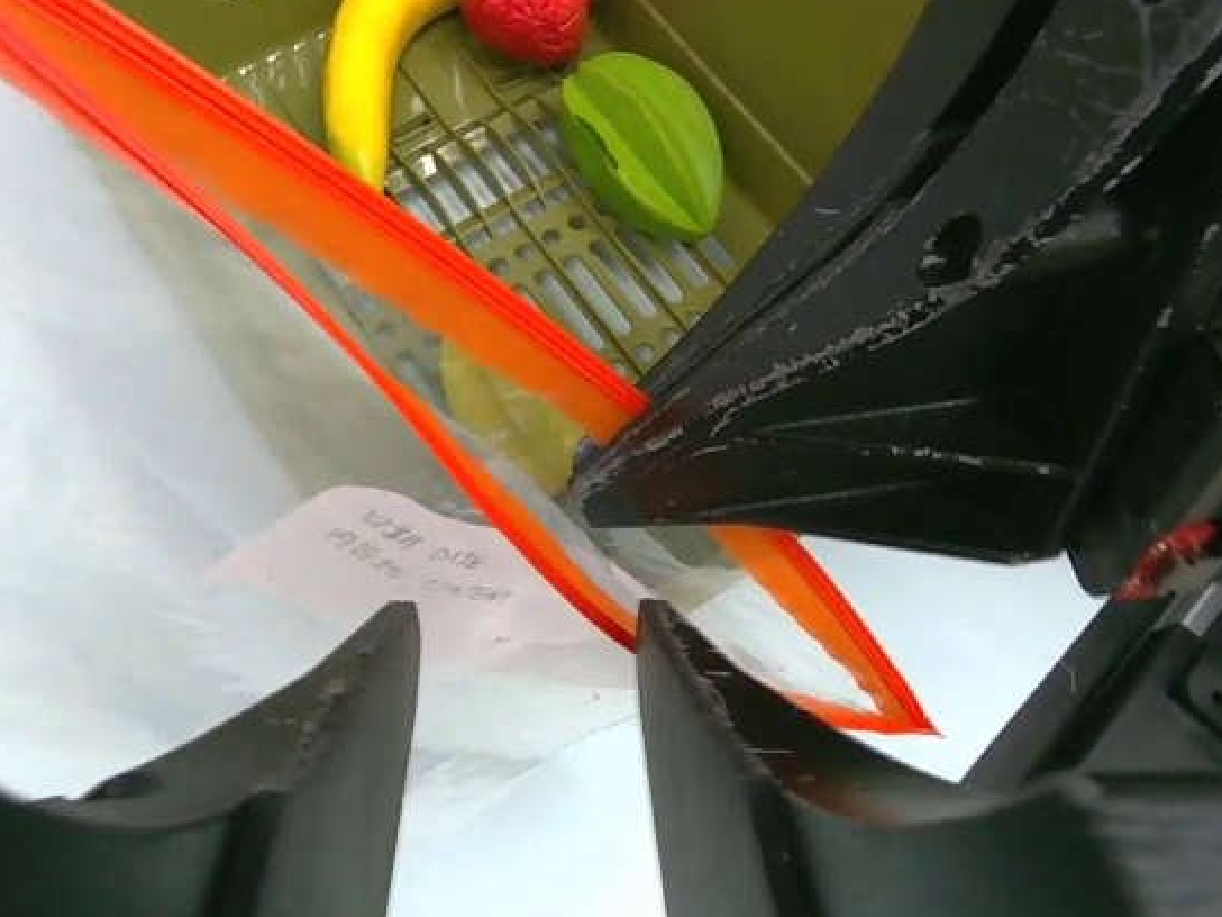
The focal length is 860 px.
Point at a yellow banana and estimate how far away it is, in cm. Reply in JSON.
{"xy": [371, 61], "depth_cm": 42.1}
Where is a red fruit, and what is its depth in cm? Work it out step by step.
Pixel: (529, 5)
Opposite edges: (466, 19), (587, 19)
Span in pixels = 587 - 466 = 121 px
True span ≈ 6.2 cm
Depth = focal length × true span / span in pixels = 860 × 6.2 / 121 = 44.1 cm
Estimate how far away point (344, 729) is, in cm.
9.2
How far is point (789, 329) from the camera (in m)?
0.121
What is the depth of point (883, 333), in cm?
11.5
